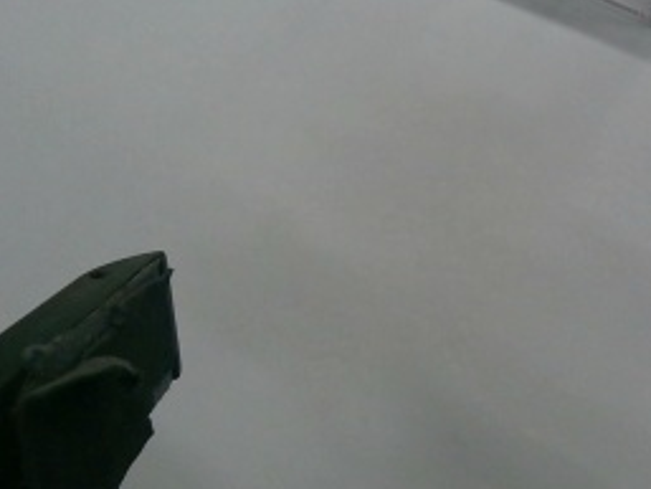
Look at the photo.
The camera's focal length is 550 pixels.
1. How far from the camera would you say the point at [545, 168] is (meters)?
0.189 meters.
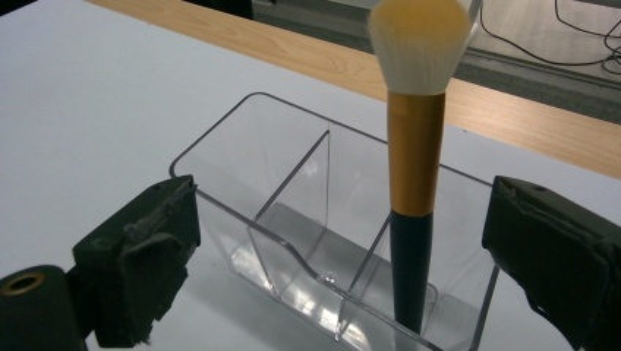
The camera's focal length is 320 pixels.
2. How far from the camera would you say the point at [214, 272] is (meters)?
0.207 meters.
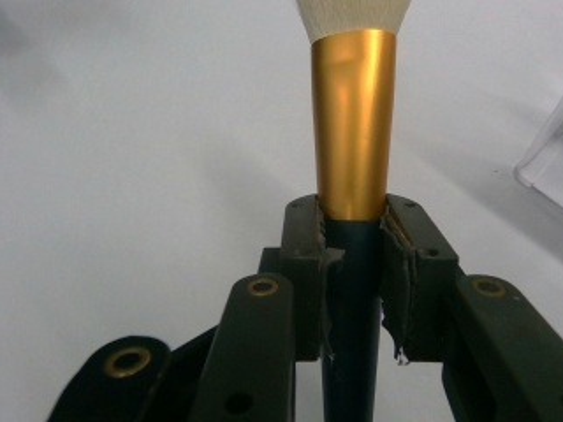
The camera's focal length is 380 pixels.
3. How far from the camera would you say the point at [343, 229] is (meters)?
0.094 meters.
